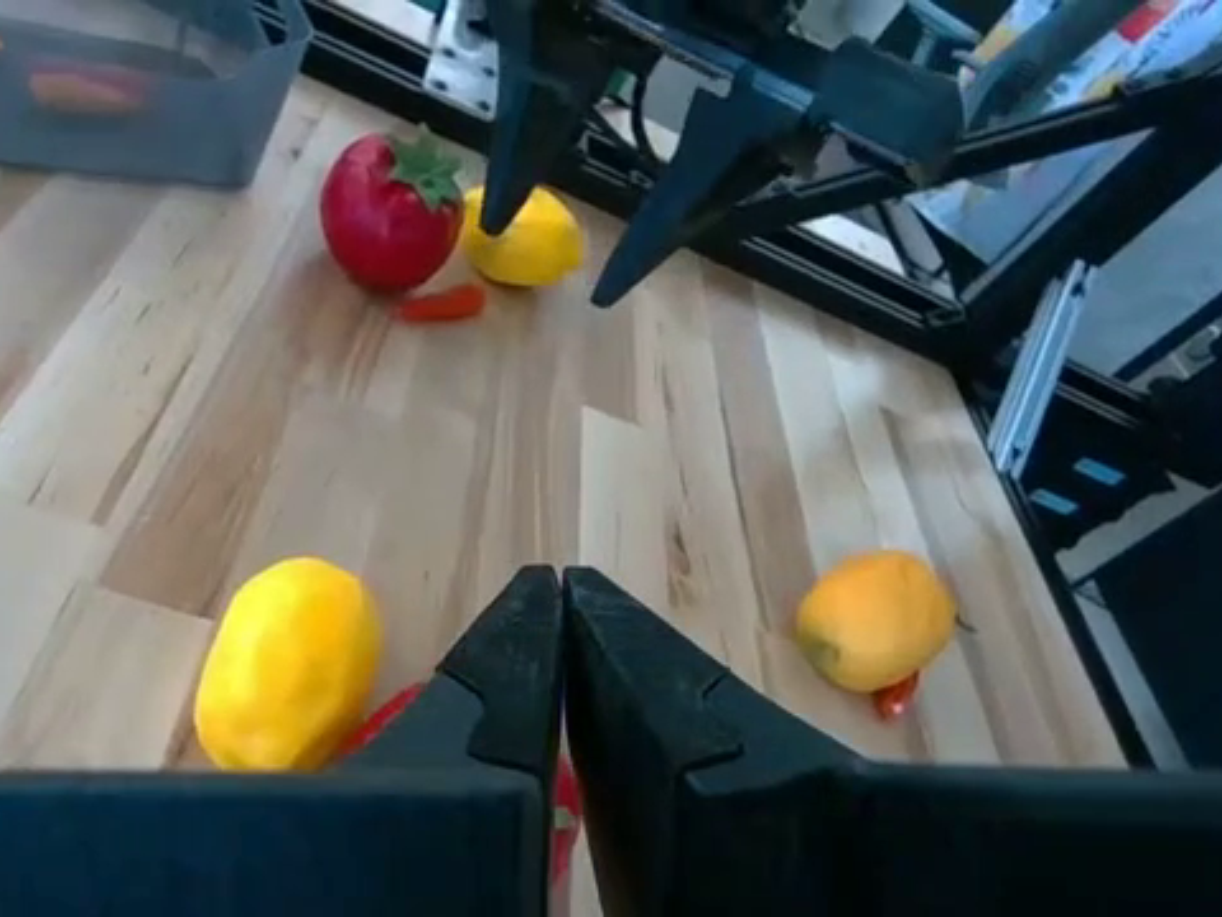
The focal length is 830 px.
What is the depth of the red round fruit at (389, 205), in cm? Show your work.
Actual span ≈ 6.9 cm
Edge pixels: (386, 135), (393, 290)
Span in pixels = √((393 - 386)² + (290 - 135)²) = 155 px
Distance = focal length × actual span / span in pixels = 830 × 6.9 / 155 = 36.9 cm
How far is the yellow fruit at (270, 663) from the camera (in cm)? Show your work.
Actual span ≈ 4.4 cm
Edge pixels: (214, 645), (366, 695)
Span in pixels = √((366 - 214)² + (695 - 645)²) = 160 px
Distance = focal length × actual span / span in pixels = 830 × 4.4 / 160 = 22.8 cm
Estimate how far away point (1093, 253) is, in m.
0.551
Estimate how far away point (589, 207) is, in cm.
55.4
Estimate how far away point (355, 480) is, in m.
0.328
